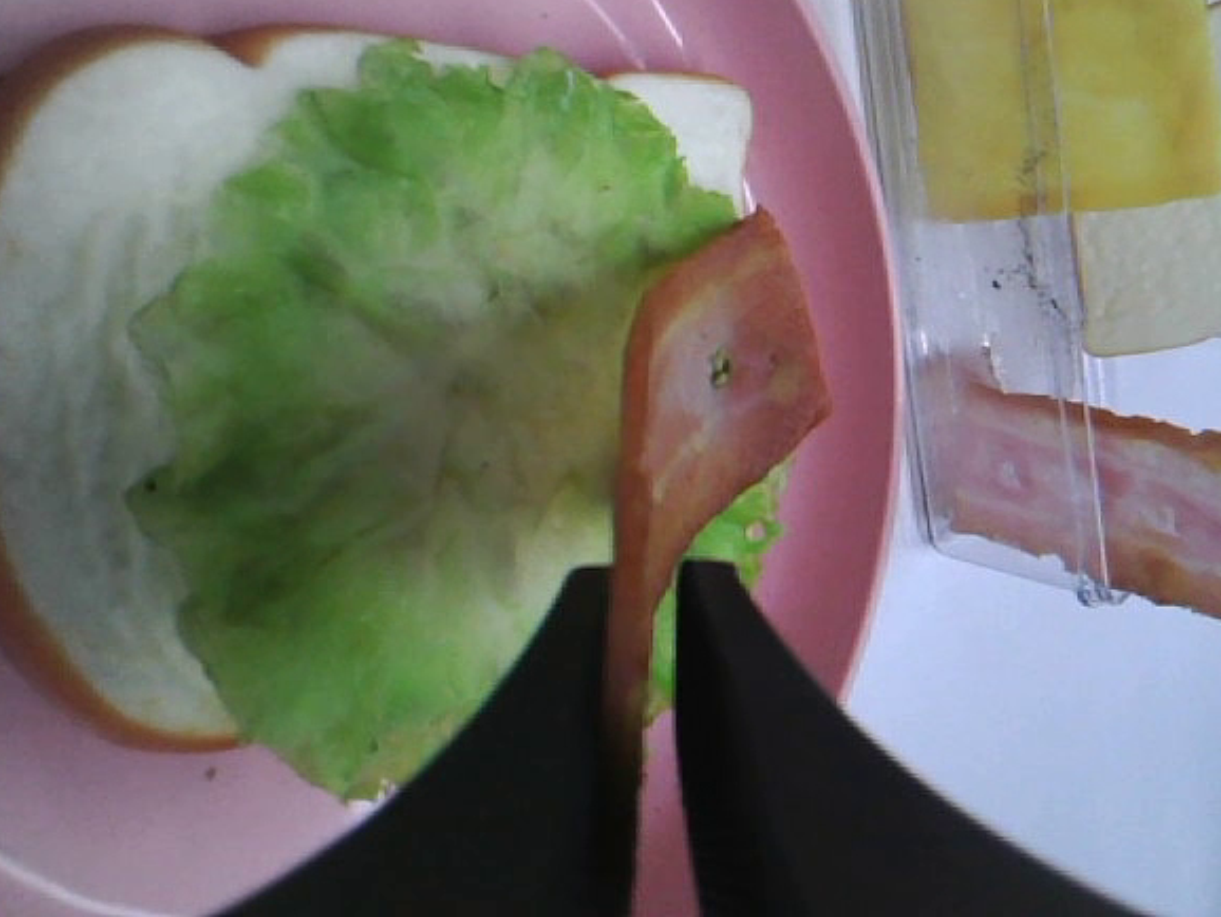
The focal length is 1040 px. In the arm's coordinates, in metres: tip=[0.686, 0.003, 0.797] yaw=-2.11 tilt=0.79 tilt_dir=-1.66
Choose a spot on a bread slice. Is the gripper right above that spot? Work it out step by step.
Bread slice: pixel (106, 140)
Spot straight below the gripper: (443, 568)
Gap right in the image ≈ -0.042 m
Gap up in the image ≈ 0.056 m
Image right, in the arm's axes = (cos(yaw), sin(yaw)) = (cos(-2.11), sin(-2.11)) = (-0.513, -0.858)
Image up, in the arm's axes = (-sin(yaw), cos(yaw)) = (0.858, -0.513)
Move = gap right × image right + gap up × image up = -0.042 × (-0.513, -0.858) + 0.056 × (0.858, -0.513) = (0.070, 0.007) m
New position = tip + move = (0.686, 0.003) + (0.070, 0.007) = (0.756, 0.010) m
Length of the move = √(0.070² + 0.007²) = 0.070 m
Lined up (within 0.02 m)? 0.070 ≥ 0.02, so no
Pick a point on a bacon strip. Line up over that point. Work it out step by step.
Bacon strip: pixel (1213, 531)
Spot straight below the gripper: (443, 568)
Gap right in the image ≈ 0.166 m
Gap up in the image ≈ -0.009 m (measured parallel to the ground, though from here the point appears above the landing spot)
Image right, in the arm's axes = (cos(yaw), sin(yaw)) = (cos(-2.11), sin(-2.11)) = (-0.513, -0.858)
Image up, in the arm's axes = (-sin(yaw), cos(yaw)) = (0.858, -0.513)
Move = gap right × image right + gap up × image up = 0.166 × (-0.513, -0.858) + (-0.009) × (0.858, -0.513) = (-0.093, -0.138) m
New position = tip + move = (0.686, 0.003) + (-0.093, -0.138) = (0.593, -0.135) m
Length of the move = √((-0.093)² + (-0.138)²) = 0.166 m
Lined up before the move (within 0.02 m)? 0.166 ≥ 0.02, so no
